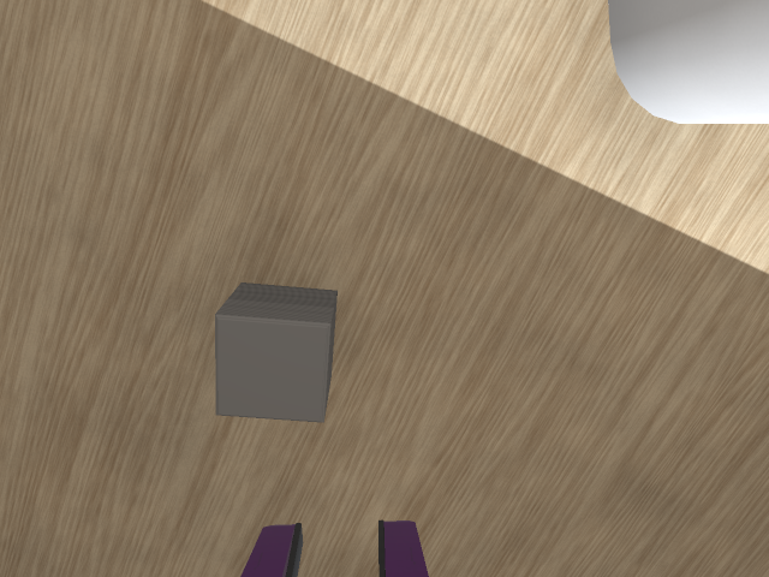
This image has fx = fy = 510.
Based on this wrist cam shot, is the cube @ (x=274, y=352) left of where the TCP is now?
Yes
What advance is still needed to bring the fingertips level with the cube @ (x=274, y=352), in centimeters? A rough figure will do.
About 6 cm.
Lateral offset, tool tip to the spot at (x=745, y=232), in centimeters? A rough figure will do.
From here, 15 cm to the right.
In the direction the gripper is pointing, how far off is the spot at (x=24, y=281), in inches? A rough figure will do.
Approximately 4 in.
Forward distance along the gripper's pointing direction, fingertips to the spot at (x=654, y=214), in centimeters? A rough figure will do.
Approx. 10 cm.
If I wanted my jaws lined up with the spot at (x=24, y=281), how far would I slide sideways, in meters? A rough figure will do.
Should be 0.12 m to the left.
